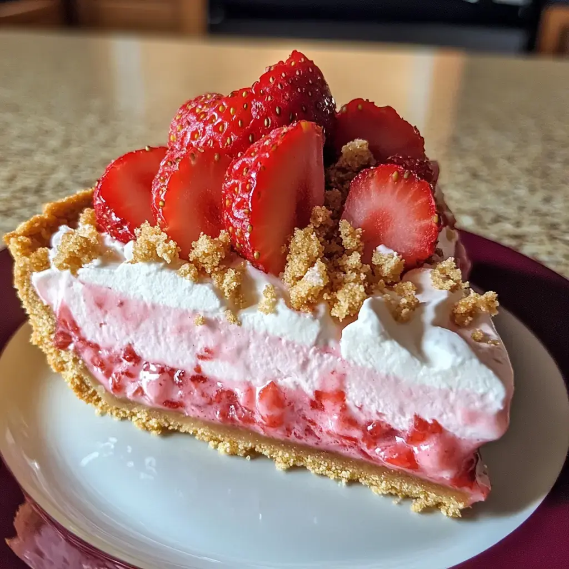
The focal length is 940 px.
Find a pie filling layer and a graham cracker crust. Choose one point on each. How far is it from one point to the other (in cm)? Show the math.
Pie filling layer: at (292, 367), depth ≈ 20.8 cm
Graham cracker crust: at (158, 419), depth ≈ 22.8 cm
Gap in the image plane ≈ 3.6 cm
Depth gap = 22.8 - 20.8 = 2.0 cm
Total distance = sqrt(gap in the image plane^2 + depth gap^2) = sqrt(3.6^2 + 2.0^2) = 4.1 cm
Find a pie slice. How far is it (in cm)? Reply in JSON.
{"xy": [278, 301], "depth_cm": 20.3}
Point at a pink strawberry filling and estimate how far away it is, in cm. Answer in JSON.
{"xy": [276, 409], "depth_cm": 21.3}
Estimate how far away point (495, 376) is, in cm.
19.3
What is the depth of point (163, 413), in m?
0.227
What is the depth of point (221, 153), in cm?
21.3
